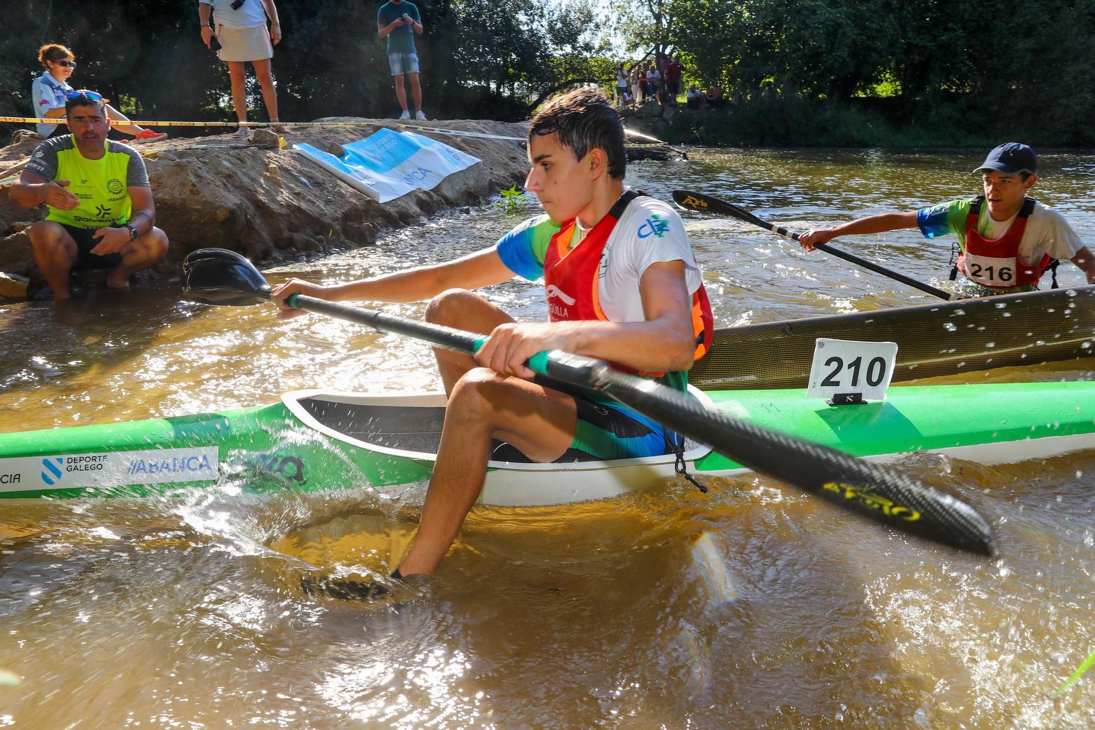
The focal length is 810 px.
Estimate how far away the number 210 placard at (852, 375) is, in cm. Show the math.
Opposite edges: (810, 371), (893, 371)
Real span: about 28.9 cm
Apparent span = 893 - 810 = 83 px
Depth = focal length * real span / apparent span = 810 * 28.9 / 83 = 282.0 cm
